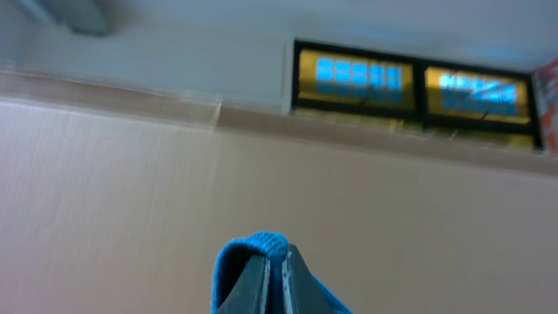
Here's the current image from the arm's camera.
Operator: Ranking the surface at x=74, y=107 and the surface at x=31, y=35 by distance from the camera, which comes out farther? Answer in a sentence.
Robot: When the surface at x=74, y=107 and the surface at x=31, y=35 are compared by camera distance, the farther is the surface at x=31, y=35.
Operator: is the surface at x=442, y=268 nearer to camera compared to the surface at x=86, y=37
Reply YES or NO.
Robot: YES
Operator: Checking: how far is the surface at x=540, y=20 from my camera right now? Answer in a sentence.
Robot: Looking through the camera, the surface at x=540, y=20 is about 5.9 feet away.
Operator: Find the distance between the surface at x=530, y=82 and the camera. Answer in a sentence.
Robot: The distance from the camera to the surface at x=530, y=82 is 7.3 feet.
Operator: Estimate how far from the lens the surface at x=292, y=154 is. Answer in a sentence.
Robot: The estimated depth of the surface at x=292, y=154 from the camera is 1.2 feet.
